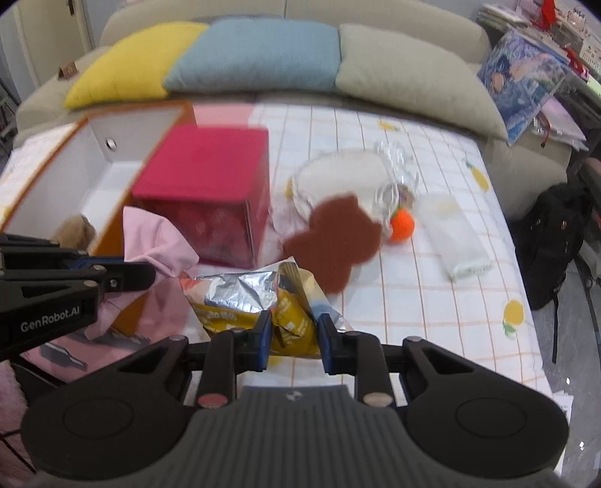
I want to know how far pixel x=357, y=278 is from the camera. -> 12.7 inches
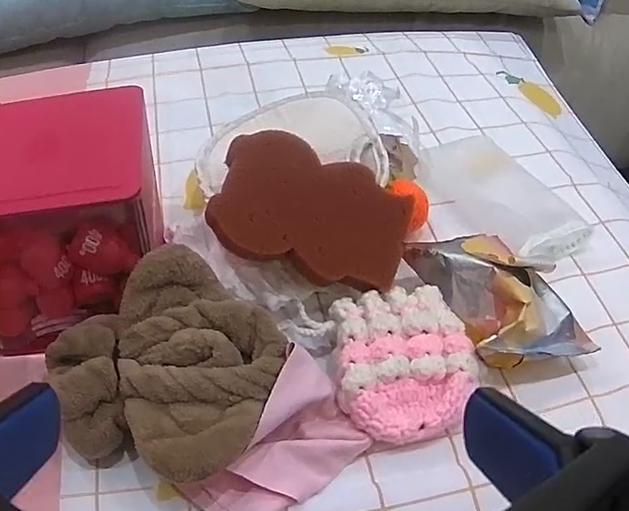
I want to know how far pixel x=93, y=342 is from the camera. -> 12.6 inches
